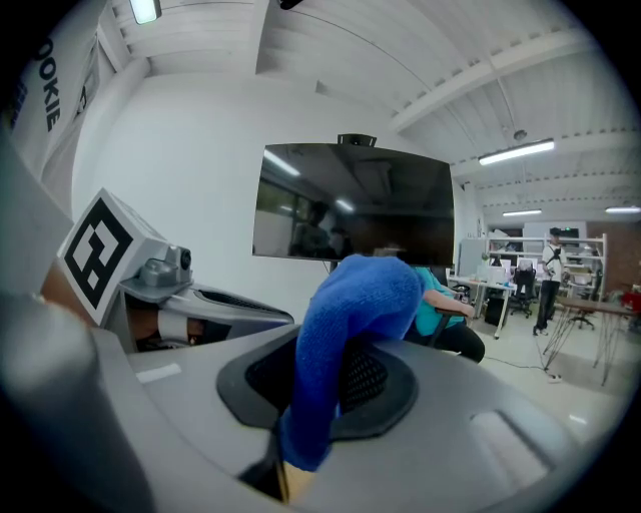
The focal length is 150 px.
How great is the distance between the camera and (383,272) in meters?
0.082

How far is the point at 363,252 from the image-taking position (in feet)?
2.640

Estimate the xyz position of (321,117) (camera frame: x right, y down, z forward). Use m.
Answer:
(0.000, -1.491, 1.341)

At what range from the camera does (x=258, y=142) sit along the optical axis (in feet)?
3.818

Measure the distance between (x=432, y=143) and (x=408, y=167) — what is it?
80.39 inches

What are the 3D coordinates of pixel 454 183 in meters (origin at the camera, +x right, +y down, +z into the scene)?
(2.829, -1.461, 2.422)

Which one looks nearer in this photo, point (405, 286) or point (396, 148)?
point (405, 286)

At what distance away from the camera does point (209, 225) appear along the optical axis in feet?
3.442

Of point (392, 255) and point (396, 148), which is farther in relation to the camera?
point (396, 148)

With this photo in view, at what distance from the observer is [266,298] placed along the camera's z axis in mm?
1154

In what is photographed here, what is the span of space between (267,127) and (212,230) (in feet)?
3.635

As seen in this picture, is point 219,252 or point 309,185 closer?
point 309,185

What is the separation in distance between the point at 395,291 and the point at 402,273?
0.040 feet

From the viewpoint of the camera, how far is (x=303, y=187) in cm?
81.5

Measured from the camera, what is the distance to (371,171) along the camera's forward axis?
0.794 metres

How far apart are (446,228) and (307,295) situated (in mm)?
1116

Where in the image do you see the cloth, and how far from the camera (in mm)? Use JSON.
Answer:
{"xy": [356, 300], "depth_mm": 73}

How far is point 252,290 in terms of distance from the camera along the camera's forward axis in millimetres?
1130
